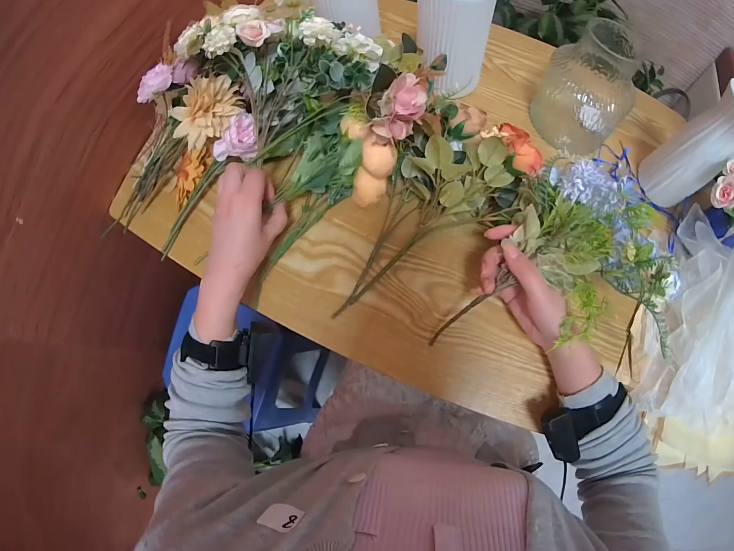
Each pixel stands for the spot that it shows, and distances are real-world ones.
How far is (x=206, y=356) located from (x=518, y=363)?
1.156 feet

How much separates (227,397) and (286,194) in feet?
0.80

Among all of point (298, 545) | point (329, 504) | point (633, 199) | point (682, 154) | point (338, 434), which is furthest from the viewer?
point (338, 434)

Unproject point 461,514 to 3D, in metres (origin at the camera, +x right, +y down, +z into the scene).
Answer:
(0.066, 0.189, 0.228)

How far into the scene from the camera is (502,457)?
465 mm

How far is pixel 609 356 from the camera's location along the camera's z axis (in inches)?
14.89

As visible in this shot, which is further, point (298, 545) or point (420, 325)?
point (420, 325)

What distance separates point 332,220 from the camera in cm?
45.6

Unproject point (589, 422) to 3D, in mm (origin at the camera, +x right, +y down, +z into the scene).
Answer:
(231, 163, 307)

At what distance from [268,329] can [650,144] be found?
2.131ft

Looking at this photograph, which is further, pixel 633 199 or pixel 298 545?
pixel 633 199

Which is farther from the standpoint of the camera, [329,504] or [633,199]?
[633,199]

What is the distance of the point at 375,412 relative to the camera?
1.759 feet

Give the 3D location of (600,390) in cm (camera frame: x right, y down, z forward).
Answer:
(24.3, 12.9, 31.0)

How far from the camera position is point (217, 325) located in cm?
35.5

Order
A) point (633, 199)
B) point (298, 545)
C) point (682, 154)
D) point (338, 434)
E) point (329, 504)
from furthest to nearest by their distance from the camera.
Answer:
point (338, 434)
point (682, 154)
point (633, 199)
point (329, 504)
point (298, 545)

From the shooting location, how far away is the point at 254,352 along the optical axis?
0.40 meters

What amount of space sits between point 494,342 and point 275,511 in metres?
0.30

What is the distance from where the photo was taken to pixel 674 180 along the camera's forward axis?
33.8cm

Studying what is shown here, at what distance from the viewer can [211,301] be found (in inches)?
13.95

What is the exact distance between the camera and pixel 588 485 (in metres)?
0.31

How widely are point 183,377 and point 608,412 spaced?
1.497 ft

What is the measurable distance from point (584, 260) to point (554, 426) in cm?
17.7
